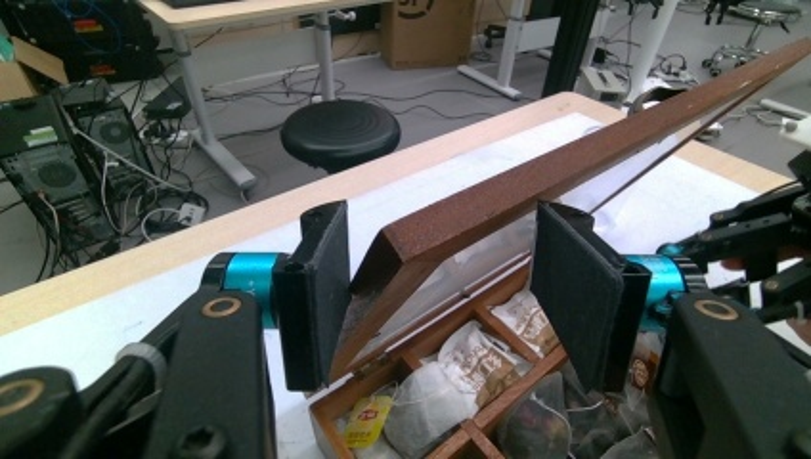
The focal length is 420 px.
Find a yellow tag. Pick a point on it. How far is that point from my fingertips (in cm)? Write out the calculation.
Where the fingertips would meet: pixel (442, 236), depth ~ 11.2 cm
Yellow tag: pixel (370, 412), depth ~ 24.0 cm
Forward = object depth - fingertip depth = 24.0 - 11.2 = 12.8 cm
Right of the fingertips ~ -3.1 cm
Down from the fingertips ~ 10.4 cm
Straight-line distance = sqrt(forward**2 + right**2 + down**2) = sqrt(12.8**2 + (-3.1)**2 + 10.4**2) = 16.8 cm
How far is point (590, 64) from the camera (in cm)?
267.5
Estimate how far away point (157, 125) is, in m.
1.90
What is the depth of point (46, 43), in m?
2.08
